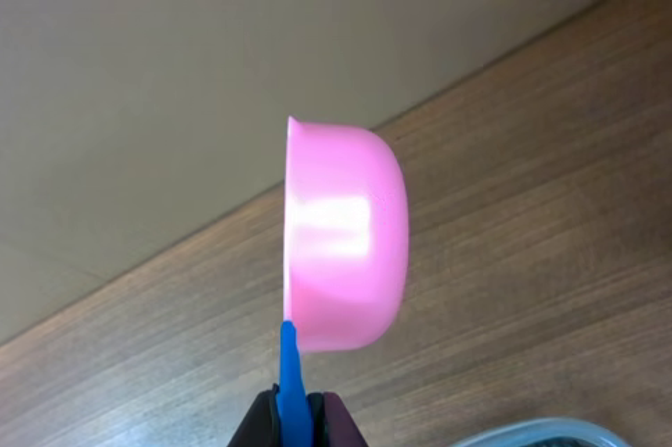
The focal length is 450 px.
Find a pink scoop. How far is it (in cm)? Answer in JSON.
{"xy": [343, 188], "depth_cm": 11.0}
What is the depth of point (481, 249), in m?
0.38
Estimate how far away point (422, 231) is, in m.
0.41
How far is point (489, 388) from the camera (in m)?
0.34
